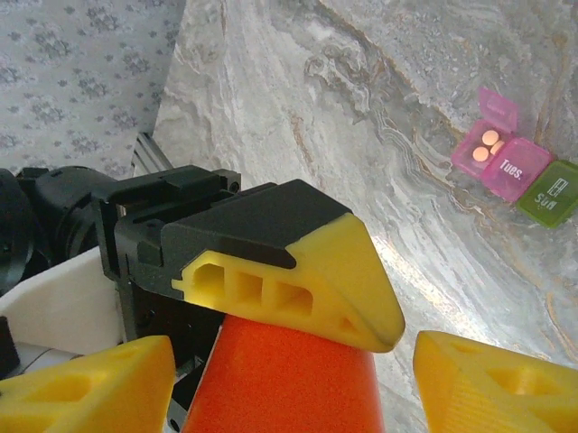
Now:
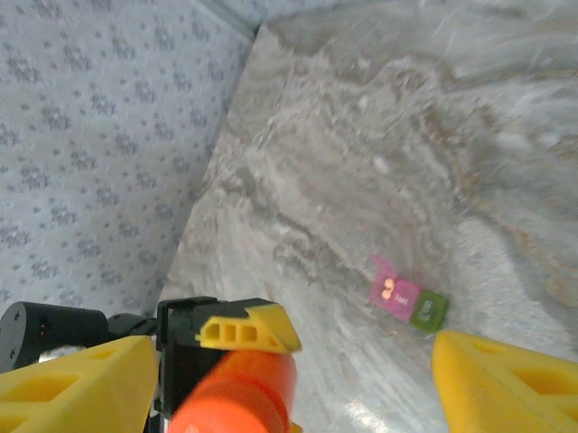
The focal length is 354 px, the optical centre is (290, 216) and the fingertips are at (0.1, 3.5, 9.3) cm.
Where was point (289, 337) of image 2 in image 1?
[382, 315]
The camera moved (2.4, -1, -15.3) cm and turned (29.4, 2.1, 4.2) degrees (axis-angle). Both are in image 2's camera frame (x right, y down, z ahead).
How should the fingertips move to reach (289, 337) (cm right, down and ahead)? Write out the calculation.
In image 1: (382, 315)
Lens distortion: small
Without the rotation = (382, 315) rotated by (-29.4, -2.1, -4.2) degrees = (415, 556)
Parallax in y = 556 - 337 = 219 px
Pixels from centre = 556 - 216 = 340 px
Depth = (focal length · move down - pixels from centre · move ahead) / parallax = (354 · (-1) - 340 · (-15.3)) / 219 = (-354 - (-5202)) / 219 = 4848 / 219 = 22.1 cm
Right of the camera = (x - centre x) · depth / focal length = (289 - 290) · 22.1 / 354 = -0.1 cm
Down from the camera = (y - centre y) · depth / focal length = (337 - 216) · 22.1 / 354 = 7.6 cm
Offset = (right, down, depth) - fingertips = (-0.1, 7.6, 22.1) - (0.1, 3.5, 9.3) = (-0.2, 4.1, 12.8) cm
Between the fingers? no
